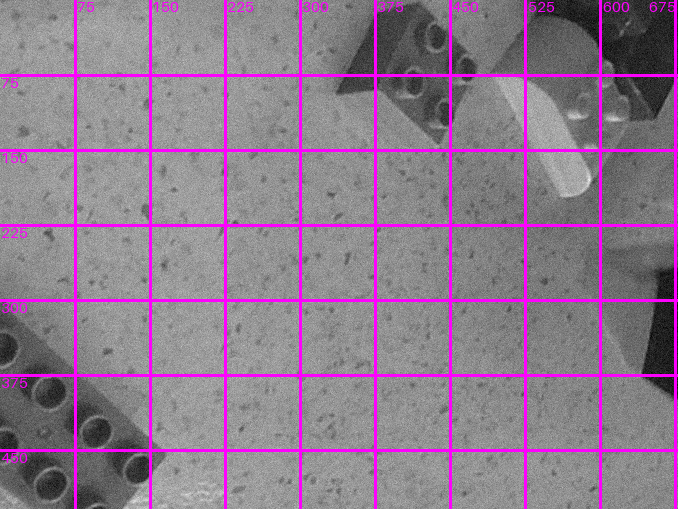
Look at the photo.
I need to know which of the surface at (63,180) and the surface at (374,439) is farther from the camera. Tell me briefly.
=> The surface at (374,439), it's more distant.
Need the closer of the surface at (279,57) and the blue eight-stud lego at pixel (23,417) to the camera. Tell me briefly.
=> The blue eight-stud lego at pixel (23,417) is nearer.
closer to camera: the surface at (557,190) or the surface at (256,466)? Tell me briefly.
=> It's the surface at (256,466).
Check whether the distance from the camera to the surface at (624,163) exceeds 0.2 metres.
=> Yes
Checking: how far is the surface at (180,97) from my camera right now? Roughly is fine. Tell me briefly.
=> That's 0.20 metres.
